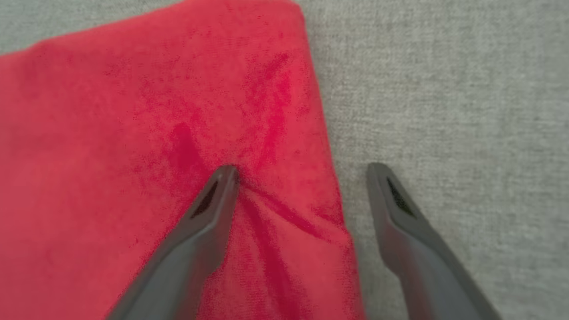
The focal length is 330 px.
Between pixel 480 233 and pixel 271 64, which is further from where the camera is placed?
pixel 271 64

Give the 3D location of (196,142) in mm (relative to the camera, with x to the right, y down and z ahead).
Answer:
(-30, -6, 111)

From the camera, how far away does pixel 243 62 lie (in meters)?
0.106

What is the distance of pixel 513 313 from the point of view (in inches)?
3.14

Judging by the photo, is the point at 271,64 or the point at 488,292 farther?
the point at 271,64

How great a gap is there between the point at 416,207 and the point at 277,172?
0.132ft

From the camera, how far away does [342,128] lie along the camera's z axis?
100 mm

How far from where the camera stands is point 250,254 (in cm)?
9.9

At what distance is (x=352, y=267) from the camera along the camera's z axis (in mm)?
90

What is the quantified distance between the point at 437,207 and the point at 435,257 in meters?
0.021

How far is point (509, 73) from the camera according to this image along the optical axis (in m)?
0.092

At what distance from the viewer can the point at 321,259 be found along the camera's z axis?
0.090 m

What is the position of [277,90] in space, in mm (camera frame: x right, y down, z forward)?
(-2, -22, 106)

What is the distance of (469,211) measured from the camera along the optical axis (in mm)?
87

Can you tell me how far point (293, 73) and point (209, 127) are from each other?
0.033 metres

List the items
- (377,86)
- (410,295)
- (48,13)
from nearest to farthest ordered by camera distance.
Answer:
(410,295), (377,86), (48,13)

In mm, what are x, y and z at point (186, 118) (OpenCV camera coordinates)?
(-33, -14, 110)

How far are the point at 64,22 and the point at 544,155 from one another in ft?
0.622

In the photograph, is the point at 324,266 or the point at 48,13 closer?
the point at 324,266

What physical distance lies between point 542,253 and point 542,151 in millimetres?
26

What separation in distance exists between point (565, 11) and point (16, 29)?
8.82 inches

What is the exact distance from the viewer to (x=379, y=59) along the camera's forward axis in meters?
0.102

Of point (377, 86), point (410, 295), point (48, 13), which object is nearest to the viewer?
point (410, 295)
